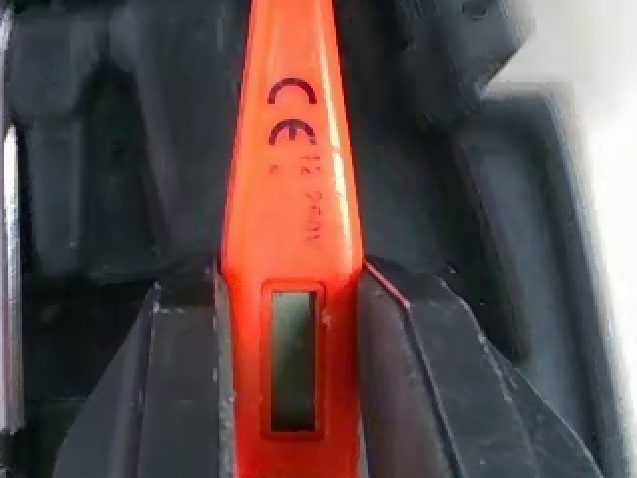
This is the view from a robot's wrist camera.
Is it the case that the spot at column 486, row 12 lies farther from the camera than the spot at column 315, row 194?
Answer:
Yes
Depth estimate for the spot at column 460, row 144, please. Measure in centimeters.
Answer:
14.6 cm
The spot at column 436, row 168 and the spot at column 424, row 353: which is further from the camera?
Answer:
The spot at column 436, row 168
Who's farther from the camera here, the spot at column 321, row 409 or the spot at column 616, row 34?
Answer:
The spot at column 616, row 34
